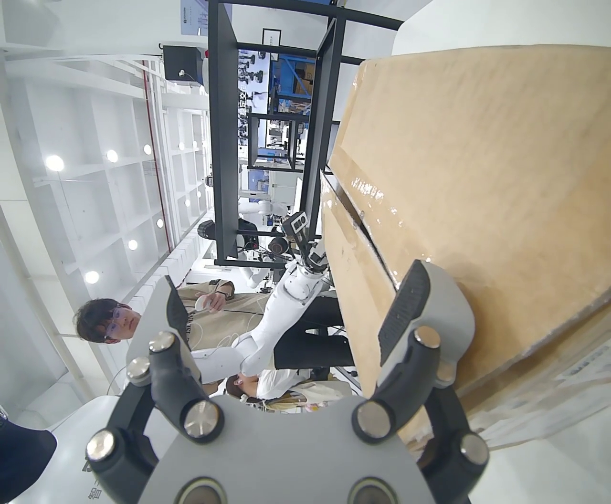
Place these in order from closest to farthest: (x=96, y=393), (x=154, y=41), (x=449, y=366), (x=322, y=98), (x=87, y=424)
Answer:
(x=449, y=366), (x=87, y=424), (x=322, y=98), (x=154, y=41), (x=96, y=393)

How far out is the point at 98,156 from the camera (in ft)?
12.469

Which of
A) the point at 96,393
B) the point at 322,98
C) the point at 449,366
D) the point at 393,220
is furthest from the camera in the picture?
the point at 96,393

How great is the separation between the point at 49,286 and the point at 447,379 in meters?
4.771

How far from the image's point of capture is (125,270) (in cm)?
436.7

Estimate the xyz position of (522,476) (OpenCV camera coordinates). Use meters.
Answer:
(0.216, 0.221, 0.191)

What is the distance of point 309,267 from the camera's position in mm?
571

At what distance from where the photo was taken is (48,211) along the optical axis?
3038 mm

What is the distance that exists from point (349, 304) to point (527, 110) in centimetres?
17.4

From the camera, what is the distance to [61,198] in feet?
10.573

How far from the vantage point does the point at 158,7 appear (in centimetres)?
245.8

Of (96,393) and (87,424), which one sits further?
(96,393)

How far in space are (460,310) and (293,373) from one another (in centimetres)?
132.1

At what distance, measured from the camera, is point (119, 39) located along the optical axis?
259.0 centimetres

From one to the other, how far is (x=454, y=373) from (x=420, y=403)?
0.019m

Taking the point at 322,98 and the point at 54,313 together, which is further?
the point at 54,313

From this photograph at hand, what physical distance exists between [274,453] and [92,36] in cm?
455.3

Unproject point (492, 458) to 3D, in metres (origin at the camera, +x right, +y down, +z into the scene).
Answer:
(0.211, 0.231, 0.228)

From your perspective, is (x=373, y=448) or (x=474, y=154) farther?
(x=474, y=154)

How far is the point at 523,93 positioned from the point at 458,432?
0.111 meters

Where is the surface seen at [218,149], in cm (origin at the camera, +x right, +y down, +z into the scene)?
(-25.2, -29.8, 68.6)

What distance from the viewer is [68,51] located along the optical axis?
258.3 centimetres

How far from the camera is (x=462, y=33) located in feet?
0.964
